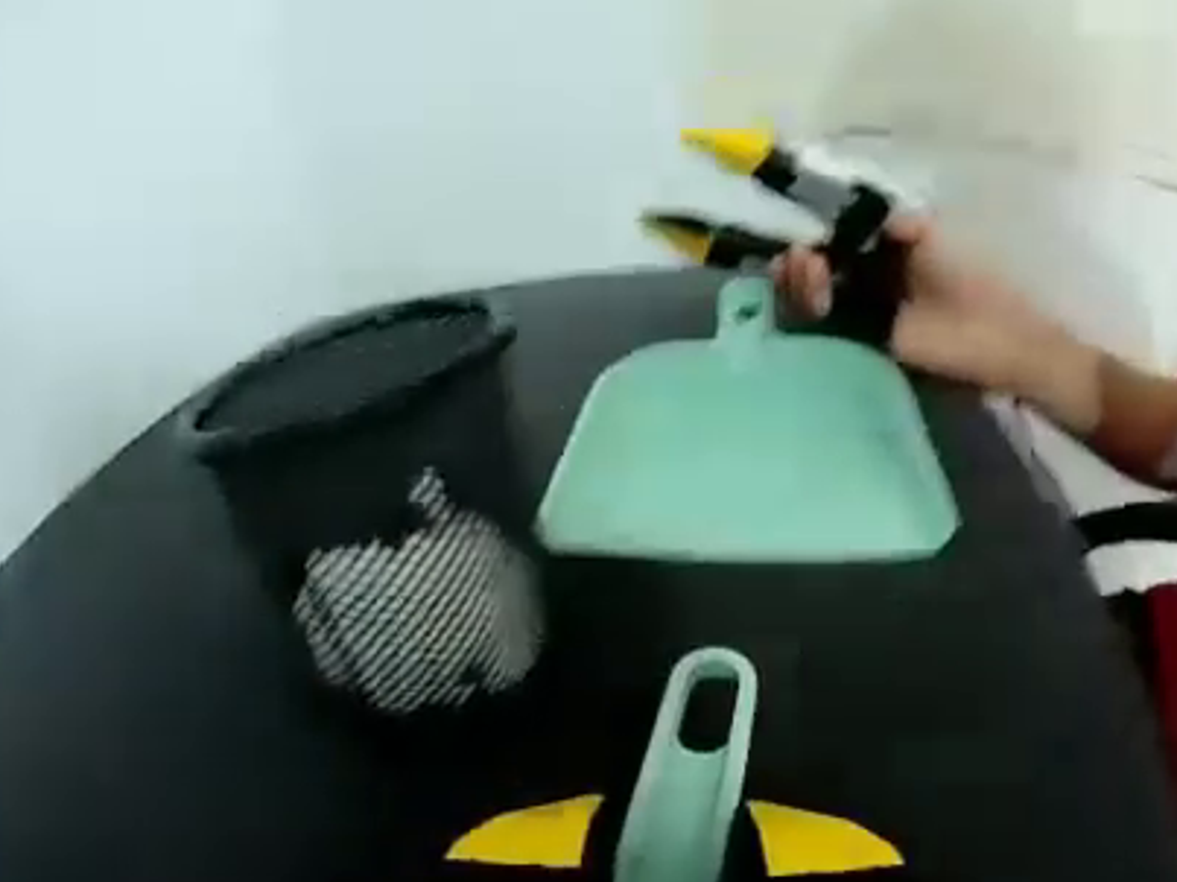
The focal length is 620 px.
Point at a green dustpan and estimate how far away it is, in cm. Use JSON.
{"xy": [746, 445], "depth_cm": 27.3}
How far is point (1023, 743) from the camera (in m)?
0.137
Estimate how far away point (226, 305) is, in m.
0.540
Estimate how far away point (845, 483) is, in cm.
24.6
